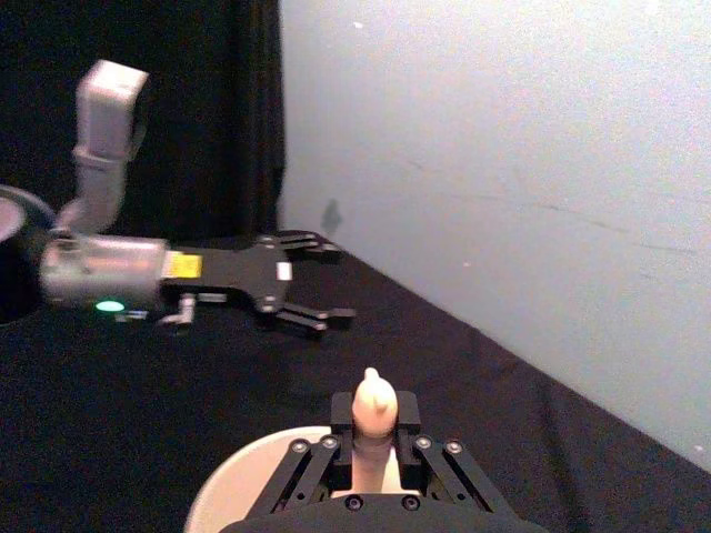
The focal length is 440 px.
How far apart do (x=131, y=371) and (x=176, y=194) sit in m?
0.551

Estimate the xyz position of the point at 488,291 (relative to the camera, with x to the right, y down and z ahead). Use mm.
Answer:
(168, 31, 543)

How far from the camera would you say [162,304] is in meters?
0.331

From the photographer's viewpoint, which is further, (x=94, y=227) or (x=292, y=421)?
(x=292, y=421)

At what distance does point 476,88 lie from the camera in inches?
20.13

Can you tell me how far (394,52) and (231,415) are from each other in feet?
1.704

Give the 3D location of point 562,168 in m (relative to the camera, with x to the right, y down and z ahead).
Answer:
(0.211, -0.100, 0.438)

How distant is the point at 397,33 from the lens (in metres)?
0.606

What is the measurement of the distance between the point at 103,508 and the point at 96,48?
2.524ft

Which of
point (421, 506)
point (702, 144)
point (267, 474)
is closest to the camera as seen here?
point (421, 506)

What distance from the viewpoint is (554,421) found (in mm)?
408

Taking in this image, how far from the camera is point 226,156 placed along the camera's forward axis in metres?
0.930

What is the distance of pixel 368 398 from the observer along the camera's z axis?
0.143m

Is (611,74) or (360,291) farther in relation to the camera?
(360,291)

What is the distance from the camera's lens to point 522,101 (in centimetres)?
46.4

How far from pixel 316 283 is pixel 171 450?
35.1 cm

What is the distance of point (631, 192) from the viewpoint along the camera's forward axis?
0.388 metres
